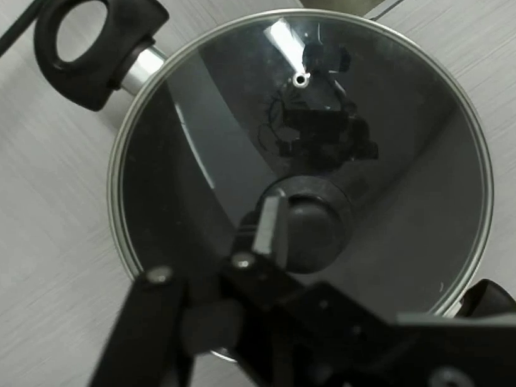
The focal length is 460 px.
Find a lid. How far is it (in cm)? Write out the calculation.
Position in the image: (302, 106)
Edge pixels: (124, 123), (491, 188)
Span in pixels = √((491 - 124)² + (188 - 123)²) = 373 px
Actual span ≈ 23.2 cm
Depth = focal length × actual span / span in pixels = 460 × 23.2 / 373 = 28.6 cm
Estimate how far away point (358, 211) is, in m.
0.29
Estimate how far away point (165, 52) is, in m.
0.37
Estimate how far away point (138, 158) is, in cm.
28.8
